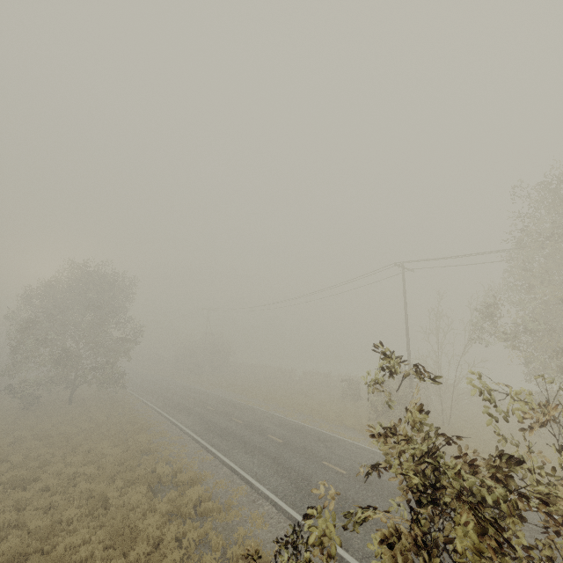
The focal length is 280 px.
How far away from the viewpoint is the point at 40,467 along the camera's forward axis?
14.6 metres

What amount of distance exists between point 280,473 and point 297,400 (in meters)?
16.1

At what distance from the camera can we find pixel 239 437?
17.8 metres

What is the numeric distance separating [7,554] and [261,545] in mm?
7814

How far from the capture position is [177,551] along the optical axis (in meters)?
8.36

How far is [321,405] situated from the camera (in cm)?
2598

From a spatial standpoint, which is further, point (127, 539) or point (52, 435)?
point (52, 435)

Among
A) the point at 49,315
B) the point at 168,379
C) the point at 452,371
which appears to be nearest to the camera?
the point at 49,315

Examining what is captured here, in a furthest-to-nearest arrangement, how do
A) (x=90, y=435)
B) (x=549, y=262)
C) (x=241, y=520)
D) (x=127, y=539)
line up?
(x=90, y=435) → (x=549, y=262) → (x=241, y=520) → (x=127, y=539)

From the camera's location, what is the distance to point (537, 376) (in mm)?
4883

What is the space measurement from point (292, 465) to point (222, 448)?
478 centimetres

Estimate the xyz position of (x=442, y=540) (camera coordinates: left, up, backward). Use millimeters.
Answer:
(-1793, -2894, -3145)

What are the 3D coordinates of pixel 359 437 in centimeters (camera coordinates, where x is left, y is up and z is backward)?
(-507, -1017, -1833)

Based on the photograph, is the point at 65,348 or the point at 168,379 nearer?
the point at 65,348

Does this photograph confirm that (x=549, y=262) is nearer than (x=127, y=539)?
No

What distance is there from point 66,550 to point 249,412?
1585cm

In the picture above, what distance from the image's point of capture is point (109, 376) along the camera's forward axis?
96.3ft

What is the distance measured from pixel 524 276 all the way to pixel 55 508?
25.5 meters

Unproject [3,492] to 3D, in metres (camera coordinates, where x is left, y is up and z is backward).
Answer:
(12.11, -9.16, -12.24)

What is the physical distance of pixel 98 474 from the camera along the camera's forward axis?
13.7 meters
